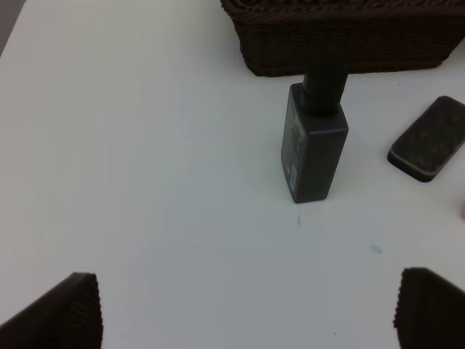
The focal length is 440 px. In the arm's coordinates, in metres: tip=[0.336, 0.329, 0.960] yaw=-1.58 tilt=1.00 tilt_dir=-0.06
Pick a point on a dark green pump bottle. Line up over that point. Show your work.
Dark green pump bottle: pixel (314, 149)
Where the gripper would land: below the picture
Gap right in the picture ≈ 0.070 m
Gap up in the picture ≈ 0.169 m
Picture right, in the arm's axes = (cos(yaw), sin(yaw)) = (cos(-1.58), sin(-1.58)) = (-0.009, -1.000)
Picture up, in the arm's axes = (-sin(yaw), cos(yaw)) = (1.000, -0.009)
Move = gap right × picture right + gap up × picture up = 0.070 × (-0.009, -1.000) + 0.169 × (1.000, -0.009) = (0.168, -0.072) m
Target = tip + move = (0.336, 0.329) + (0.168, -0.072) = (0.504, 0.257) m
Distance to move = √(0.168² + (-0.072)²) = 0.183 m
Lined up before moving (within 0.02 m)? 0.183 ≥ 0.02, so no
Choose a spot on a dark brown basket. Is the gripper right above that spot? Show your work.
Dark brown basket: pixel (349, 43)
Where the gripper would land: below the picture
Gap right in the picture ≈ 0.134 m
Gap up in the picture ≈ 0.339 m
Picture right, in the arm's axes = (cos(yaw), sin(yaw)) = (cos(-1.58), sin(-1.58)) = (-0.009, -1.000)
Picture up, in the arm's axes = (-sin(yaw), cos(yaw)) = (1.000, -0.009)
Move = gap right × picture right + gap up × picture up = 0.134 × (-0.009, -1.000) + 0.339 × (1.000, -0.009) = (0.338, -0.137) m
Target = tip + move = (0.336, 0.329) + (0.338, -0.137) = (0.674, 0.192) m
Distance to move = √(0.338² + (-0.137)²) = 0.365 m
Lined up (within 0.02 m)? 0.365 ≥ 0.02, so no
